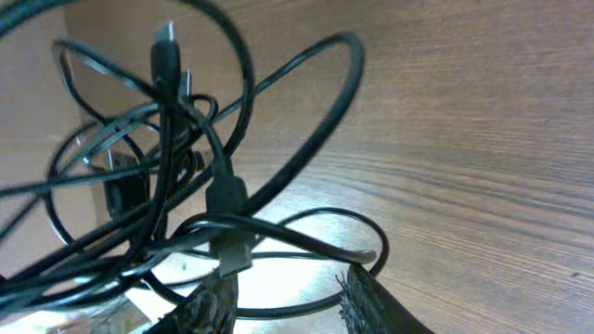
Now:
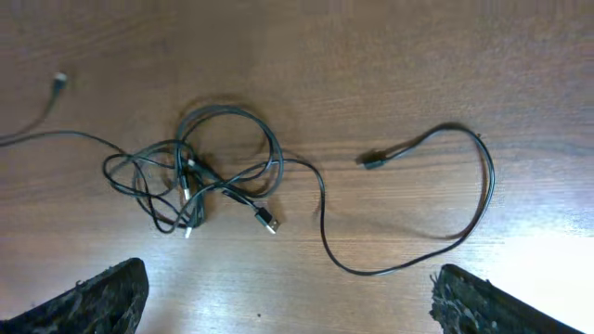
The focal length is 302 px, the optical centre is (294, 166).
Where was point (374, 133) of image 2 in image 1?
out of view
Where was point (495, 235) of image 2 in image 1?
out of view
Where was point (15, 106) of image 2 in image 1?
[209, 61]
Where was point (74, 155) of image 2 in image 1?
[259, 128]
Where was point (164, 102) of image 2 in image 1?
[412, 80]
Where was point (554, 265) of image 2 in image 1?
out of view
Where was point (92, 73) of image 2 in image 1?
[307, 28]
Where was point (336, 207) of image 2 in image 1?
out of view
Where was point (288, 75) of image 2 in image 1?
out of view
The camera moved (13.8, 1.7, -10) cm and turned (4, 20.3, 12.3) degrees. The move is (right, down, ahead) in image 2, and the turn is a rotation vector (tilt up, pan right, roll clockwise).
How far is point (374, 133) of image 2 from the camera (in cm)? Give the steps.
Same point in image 1: out of view, so can't triangulate
Depth: about 27.6 cm
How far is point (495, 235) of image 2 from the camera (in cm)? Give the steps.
Same point in image 1: out of view, so can't triangulate
Depth: about 26.2 cm
